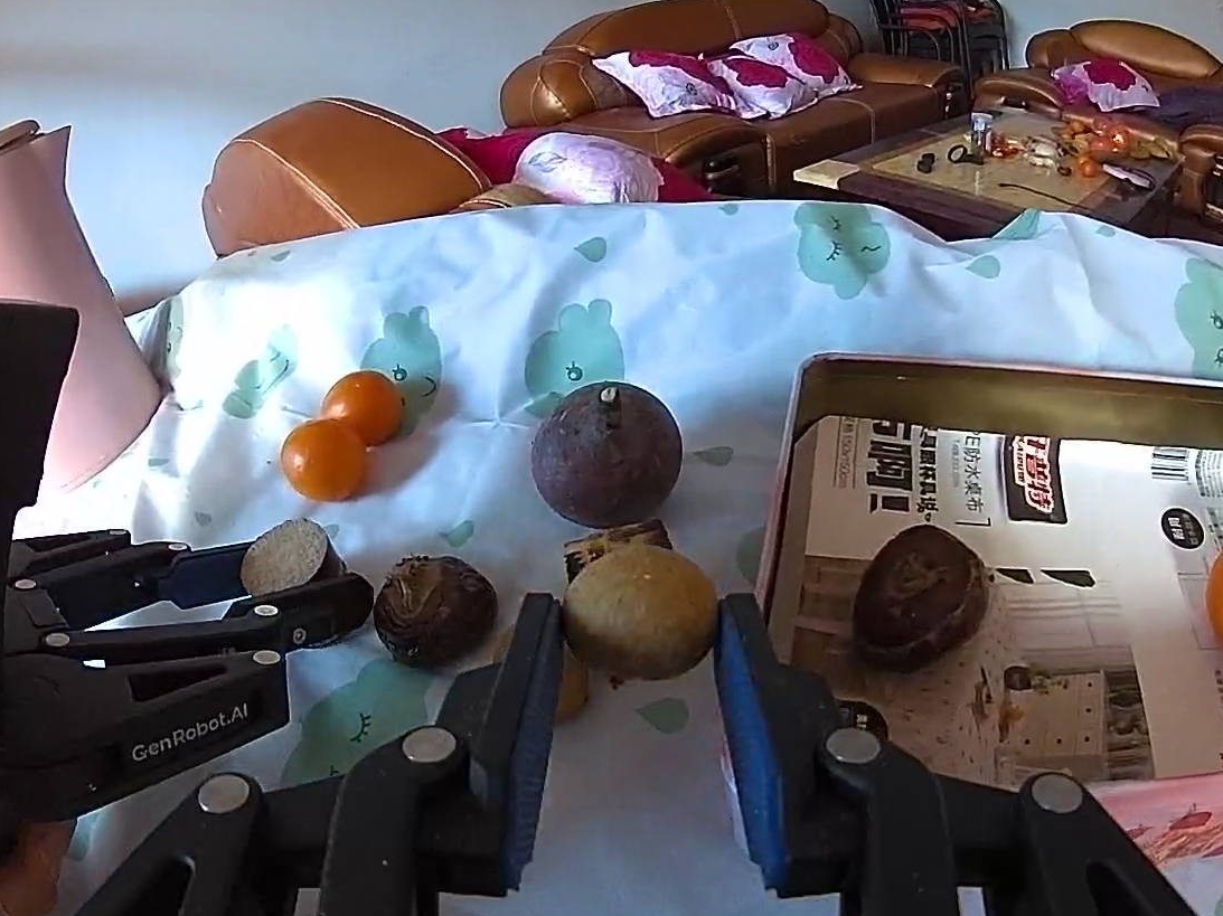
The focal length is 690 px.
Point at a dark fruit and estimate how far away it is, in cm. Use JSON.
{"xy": [609, 446], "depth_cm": 21.2}
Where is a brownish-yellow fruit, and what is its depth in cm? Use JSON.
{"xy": [639, 613], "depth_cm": 11.2}
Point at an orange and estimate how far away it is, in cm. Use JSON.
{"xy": [366, 400], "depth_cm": 28.5}
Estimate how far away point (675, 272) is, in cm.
28.4
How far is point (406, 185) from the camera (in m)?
1.094
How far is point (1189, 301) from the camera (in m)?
0.213
